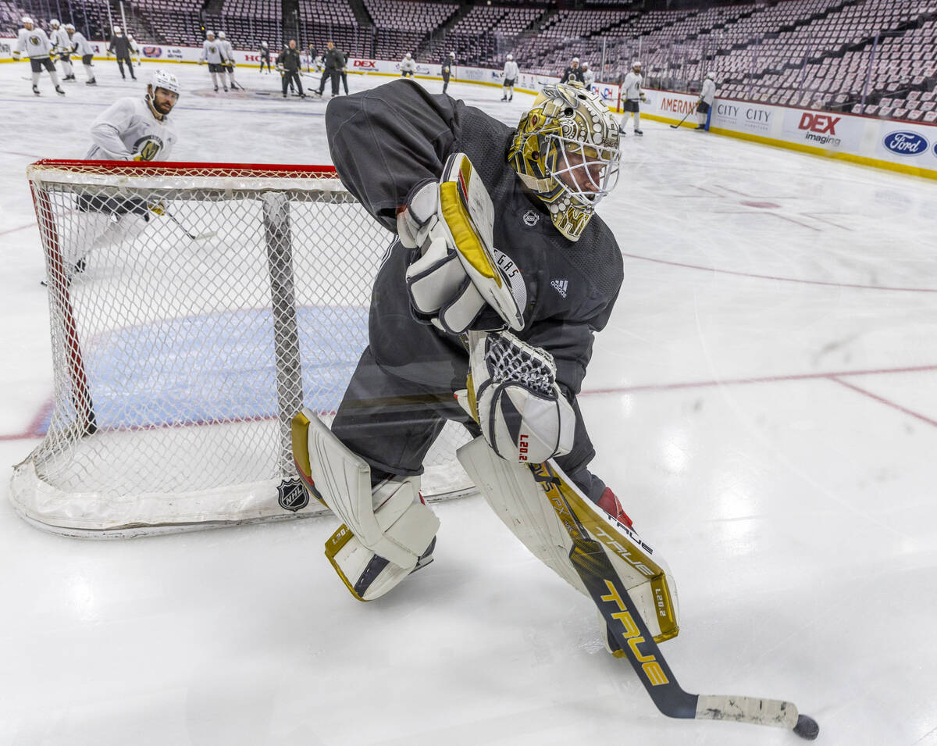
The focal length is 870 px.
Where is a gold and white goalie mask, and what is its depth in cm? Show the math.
Location: (568, 154)
Edge pixels: (564, 84), (571, 240)
Size in pixels = √((571 - 564)² + (240 - 84)²) = 156 px
True size ≈ 35.4 cm
Distance from the camera = focal length × true size / size in pixels = 870 × 35.4 / 156 = 197.4 cm
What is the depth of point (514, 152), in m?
2.070
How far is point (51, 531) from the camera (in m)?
2.773
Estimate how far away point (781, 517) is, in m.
3.144
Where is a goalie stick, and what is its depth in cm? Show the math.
Location: (635, 623)
Edge pixels: (469, 331), (806, 739)
Size in pixels = √((806 - 469)² + (739 - 331)²) = 529 px
True size ≈ 133.6 cm
Distance from the camera = focal length × true size / size in pixels = 870 × 133.6 / 529 = 219.7 cm
